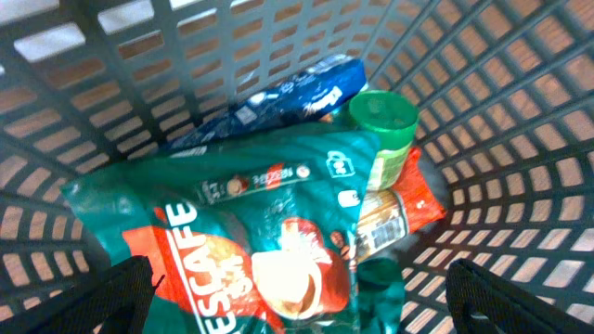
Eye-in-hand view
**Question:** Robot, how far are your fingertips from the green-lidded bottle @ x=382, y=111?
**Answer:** 8.3 inches.

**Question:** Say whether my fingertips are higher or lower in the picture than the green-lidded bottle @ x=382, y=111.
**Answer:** Lower.

